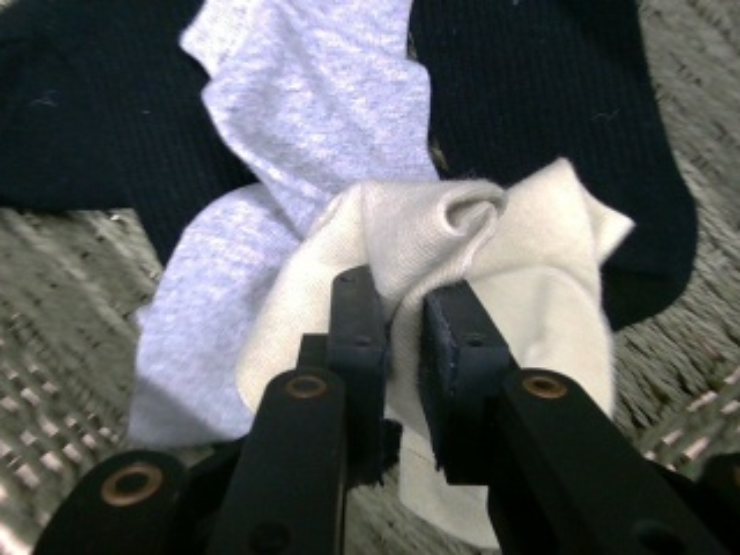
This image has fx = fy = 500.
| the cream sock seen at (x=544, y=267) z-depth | 112 millimetres. |
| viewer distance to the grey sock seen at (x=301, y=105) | 145 millimetres. |
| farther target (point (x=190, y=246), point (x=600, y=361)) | Point (x=190, y=246). |
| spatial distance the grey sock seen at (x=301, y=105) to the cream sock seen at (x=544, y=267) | 82 millimetres. |
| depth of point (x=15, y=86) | 163 millimetres. |
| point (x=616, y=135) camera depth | 167 millimetres. |
